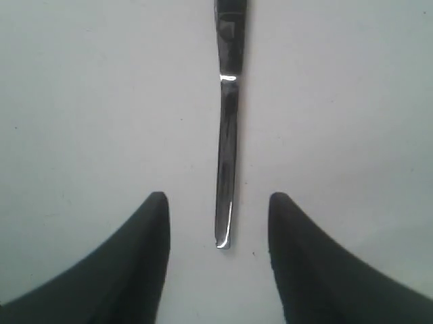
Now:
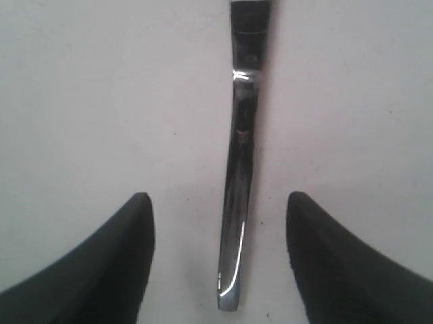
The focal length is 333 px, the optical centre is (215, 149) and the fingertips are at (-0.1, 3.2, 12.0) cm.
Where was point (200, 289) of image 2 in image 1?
[202, 235]
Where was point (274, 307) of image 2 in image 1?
[258, 248]
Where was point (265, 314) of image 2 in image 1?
[251, 252]
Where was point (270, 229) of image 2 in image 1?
[254, 188]
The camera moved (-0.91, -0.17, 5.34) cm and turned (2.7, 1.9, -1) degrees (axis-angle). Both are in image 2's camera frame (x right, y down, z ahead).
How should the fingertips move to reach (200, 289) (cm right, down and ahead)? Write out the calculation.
In image 1: (202, 235)
Lens distortion: small
With the camera's turn undone = (202, 235) rotated by (-2.7, -1.9, 1) degrees = (189, 252)
Disparity in y = 252 - 289 = -37 px
Pixels from centre = 252 - 149 = 103 px
Depth = (focal length * move down - pixels from centre * move ahead) / disparity = (333 * (-0.17) - 103 * 5.34) / (-37) = (-56.61 - 550.02) / (-37) = -606.63 / (-37) = 16.4 cm
Right of the camera = (x - centre x) * depth / focal length = (200 - 215) * 16.4 / 333 = -0.7 cm
Down from the camera = (y - centre y) * depth / focal length = (289 - 149) * 16.4 / 333 = 6.9 cm
Offset = (right, down, depth) - fingertips = (-0.7, 6.9, 16.4) - (-0.1, 3.2, 12.0) = (-0.6, 3.7, 4.4) cm
Would closing now pinch that exact spot? no
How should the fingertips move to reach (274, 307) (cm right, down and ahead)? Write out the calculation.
In image 1: (258, 248)
Lens distortion: small
With the camera's turn undone = (258, 248) rotated by (-2.7, -1.9, 1) degrees = (245, 266)
Disparity in y = 266 - 307 = -41 px
Pixels from centre = 266 - 149 = 117 px
Depth = (focal length * move down - pixels from centre * move ahead) / disparity = (333 * (-0.17) - 117 * 5.34) / (-41) = (-56.61 - 624.78) / (-41) = -681.39 / (-41) = 16.6 cm
Right of the camera = (x - centre x) * depth / focal length = (274 - 215) * 16.6 / 333 = 2.9 cm
Down from the camera = (y - centre y) * depth / focal length = (307 - 149) * 16.6 / 333 = 7.9 cm
Offset = (right, down, depth) - fingertips = (2.9, 7.9, 16.6) - (-0.1, 3.2, 12.0) = (3.0, 4.7, 4.6) cm
Would closing now pinch that exact spot? no
